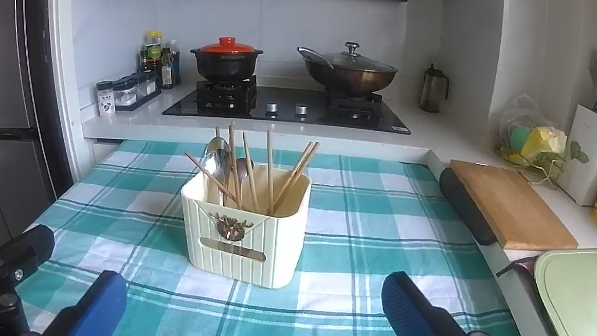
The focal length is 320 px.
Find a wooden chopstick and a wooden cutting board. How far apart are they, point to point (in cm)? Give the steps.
Wooden chopstick: at (310, 149), depth: about 47.6 cm
Wooden cutting board: at (522, 222), depth: about 42.0 cm
Offset across the image: about 42.5 cm
Depth offset = 47.6 - 42.0 = 5.6 cm
Distance = sqrt(offset across the image^2 + depth offset^2) = sqrt(42.5^2 + 5.6^2) = 42.9 cm
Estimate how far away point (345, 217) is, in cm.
58.3
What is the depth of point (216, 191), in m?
0.48
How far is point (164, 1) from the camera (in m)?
1.21
